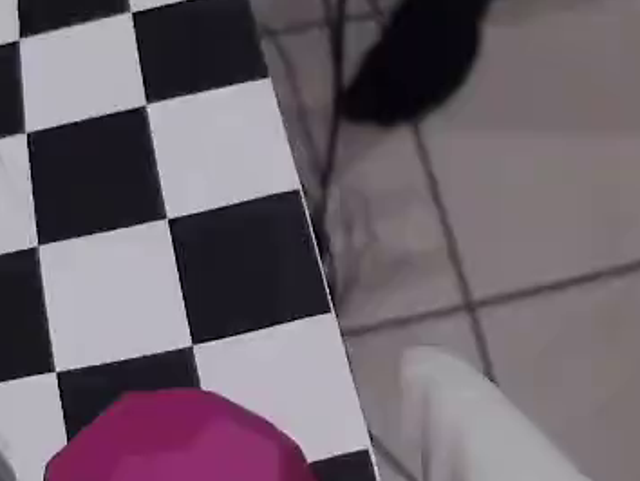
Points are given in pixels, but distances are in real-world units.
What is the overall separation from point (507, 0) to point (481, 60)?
0.09m

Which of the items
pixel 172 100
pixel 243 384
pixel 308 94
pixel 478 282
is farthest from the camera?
pixel 308 94

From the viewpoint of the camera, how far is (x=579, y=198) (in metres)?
0.94

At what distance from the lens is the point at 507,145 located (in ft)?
3.15

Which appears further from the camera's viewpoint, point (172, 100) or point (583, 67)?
point (583, 67)

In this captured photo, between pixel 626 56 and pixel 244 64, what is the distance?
93.7 cm

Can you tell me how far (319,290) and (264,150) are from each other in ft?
0.08

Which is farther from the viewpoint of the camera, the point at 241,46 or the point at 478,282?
the point at 478,282

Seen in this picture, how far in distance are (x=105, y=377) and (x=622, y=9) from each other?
1.02 m

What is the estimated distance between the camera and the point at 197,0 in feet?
0.54

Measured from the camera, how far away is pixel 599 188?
37.14 inches

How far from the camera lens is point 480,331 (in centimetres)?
88.0

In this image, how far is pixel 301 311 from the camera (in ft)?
0.46

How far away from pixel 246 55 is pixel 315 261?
0.126 feet

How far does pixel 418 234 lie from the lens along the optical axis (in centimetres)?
91.8

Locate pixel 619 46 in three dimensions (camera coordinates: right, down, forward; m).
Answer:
(0.326, -0.209, 1.020)

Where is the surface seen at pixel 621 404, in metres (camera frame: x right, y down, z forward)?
(0.271, 0.149, 0.850)

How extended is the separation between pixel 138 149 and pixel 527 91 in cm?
88.1

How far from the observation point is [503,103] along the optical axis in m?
0.98

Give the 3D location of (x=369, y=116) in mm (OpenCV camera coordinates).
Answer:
(49, -121, 967)

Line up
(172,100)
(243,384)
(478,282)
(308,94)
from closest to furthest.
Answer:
(243,384) < (172,100) < (478,282) < (308,94)

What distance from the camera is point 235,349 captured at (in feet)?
0.45

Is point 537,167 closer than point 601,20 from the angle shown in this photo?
Yes
